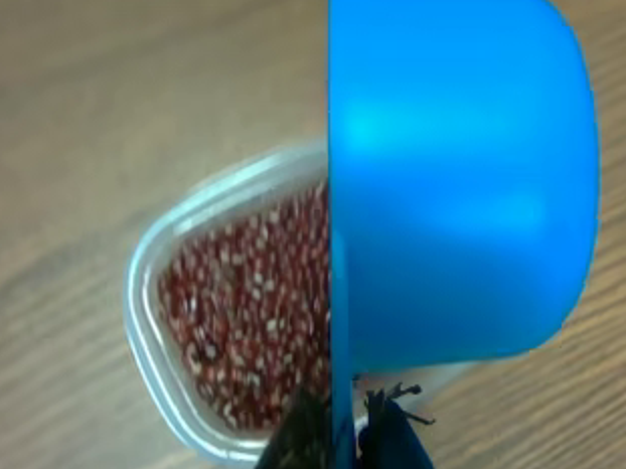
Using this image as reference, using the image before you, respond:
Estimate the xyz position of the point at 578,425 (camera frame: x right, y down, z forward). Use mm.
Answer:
(139, 100, 337)

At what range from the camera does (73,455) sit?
0.32m

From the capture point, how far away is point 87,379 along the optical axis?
1.083 ft

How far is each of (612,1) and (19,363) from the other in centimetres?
39.2

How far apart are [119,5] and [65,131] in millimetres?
79

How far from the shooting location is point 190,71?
36.2cm

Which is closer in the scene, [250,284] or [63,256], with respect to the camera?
[250,284]

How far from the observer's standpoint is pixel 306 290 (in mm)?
300

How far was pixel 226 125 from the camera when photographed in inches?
14.06

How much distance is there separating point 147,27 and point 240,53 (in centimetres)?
5.3

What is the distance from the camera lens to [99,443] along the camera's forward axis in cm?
32.5

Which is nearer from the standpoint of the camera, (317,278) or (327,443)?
(327,443)

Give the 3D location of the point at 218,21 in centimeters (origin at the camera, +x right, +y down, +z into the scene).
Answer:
(-5.3, -12.1, 36.9)

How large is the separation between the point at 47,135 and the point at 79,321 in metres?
0.10

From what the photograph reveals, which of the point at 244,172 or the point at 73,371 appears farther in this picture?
the point at 73,371

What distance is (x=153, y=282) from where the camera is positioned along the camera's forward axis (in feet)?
0.91

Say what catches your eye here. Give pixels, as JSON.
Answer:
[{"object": "small blue scoop", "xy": [459, 178]}]

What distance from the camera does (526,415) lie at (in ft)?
1.10
